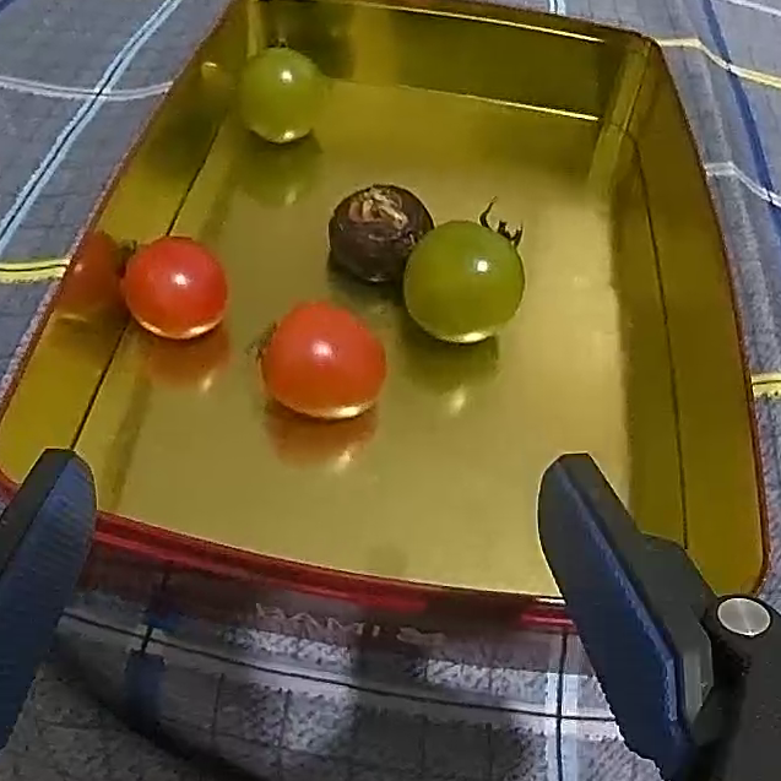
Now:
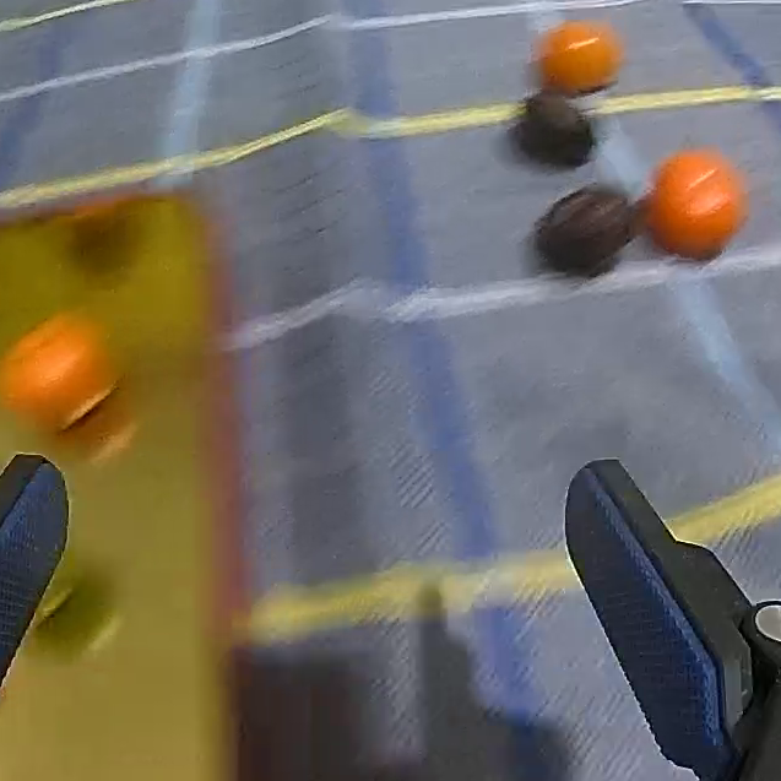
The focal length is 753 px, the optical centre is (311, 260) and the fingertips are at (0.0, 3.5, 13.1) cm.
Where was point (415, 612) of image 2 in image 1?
out of view
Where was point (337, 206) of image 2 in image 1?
[712, 104]
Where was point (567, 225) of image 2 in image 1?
out of view
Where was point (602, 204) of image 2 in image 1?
out of view
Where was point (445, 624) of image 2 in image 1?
out of view
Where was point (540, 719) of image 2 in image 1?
out of view
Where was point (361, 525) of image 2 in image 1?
[756, 333]
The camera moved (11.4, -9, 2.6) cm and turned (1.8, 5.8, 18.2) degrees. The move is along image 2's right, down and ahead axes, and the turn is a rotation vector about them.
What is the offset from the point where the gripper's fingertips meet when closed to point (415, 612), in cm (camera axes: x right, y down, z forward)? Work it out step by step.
In image 1: out of view, so can't triangulate
Estimated depth ≈ 19.3 cm
Right of the camera ≈ 2.9 cm
Down from the camera ≈ 9.9 cm
Offset = (right, down, depth) - fingertips = (2.9, 9.9, 19.3) - (0.0, 3.5, 13.1) = (2.9, 6.4, 6.2) cm
Is that point where the fingertips would close? no
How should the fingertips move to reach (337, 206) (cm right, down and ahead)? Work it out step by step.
In image 1: (712, 104)
Lens distortion: too large to triangulate
Estimated depth ≈ 31.0 cm
Right of the camera = (x - centre x) × depth / focal length = (337 - 311) × 31.0 / 753 = 1.1 cm
Down from the camera = (y - centre y) × depth / focal length = (206 - 260) × 31.0 / 753 = -2.2 cm
Offset = (right, down, depth) - fingertips = (1.1, -2.2, 31.0) - (0.0, 3.5, 13.1) = (1.1, -5.7, 17.9) cm
Is that point where the fingertips would close? no
